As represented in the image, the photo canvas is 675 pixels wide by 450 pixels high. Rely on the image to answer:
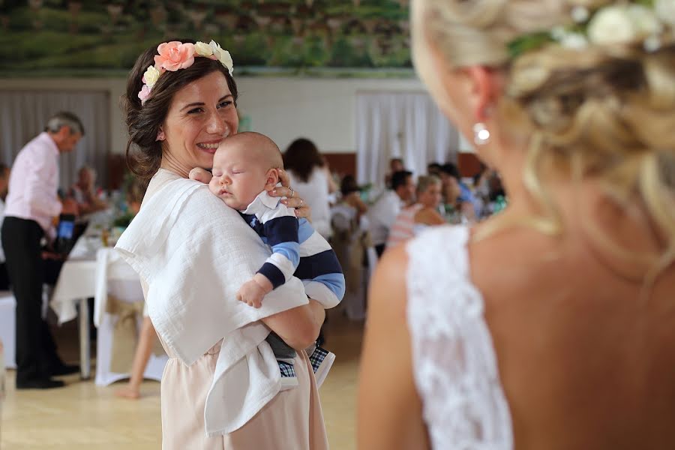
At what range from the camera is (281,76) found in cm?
1714

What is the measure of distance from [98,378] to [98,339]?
29cm

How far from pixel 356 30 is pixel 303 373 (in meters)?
16.0

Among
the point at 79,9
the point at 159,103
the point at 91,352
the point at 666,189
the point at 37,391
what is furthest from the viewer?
the point at 79,9

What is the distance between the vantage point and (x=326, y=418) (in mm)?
4816

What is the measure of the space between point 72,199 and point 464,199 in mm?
4579

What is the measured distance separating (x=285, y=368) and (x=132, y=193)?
16.9 ft

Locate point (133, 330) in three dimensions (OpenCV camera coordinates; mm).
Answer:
(-1442, 746, 5633)

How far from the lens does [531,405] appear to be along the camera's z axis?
0.93 meters

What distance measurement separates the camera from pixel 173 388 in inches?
73.7

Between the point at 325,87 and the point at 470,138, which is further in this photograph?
the point at 325,87

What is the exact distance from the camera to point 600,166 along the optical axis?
2.86ft

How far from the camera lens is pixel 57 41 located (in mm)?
16328

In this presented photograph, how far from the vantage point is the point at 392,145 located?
17922mm

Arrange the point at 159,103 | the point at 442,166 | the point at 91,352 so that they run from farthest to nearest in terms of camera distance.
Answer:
1. the point at 442,166
2. the point at 91,352
3. the point at 159,103

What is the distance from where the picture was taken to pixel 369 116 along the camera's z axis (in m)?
17.7

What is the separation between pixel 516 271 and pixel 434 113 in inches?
678

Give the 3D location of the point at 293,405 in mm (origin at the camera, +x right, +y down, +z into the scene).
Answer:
(-101, 417, 1839)

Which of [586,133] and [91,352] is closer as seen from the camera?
[586,133]

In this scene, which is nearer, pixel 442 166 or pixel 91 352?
pixel 91 352

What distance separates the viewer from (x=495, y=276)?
0.92m

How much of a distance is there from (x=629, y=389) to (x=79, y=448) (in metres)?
4.01

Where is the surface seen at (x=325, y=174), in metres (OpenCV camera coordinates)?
(-0.11, -0.45, 7.07)
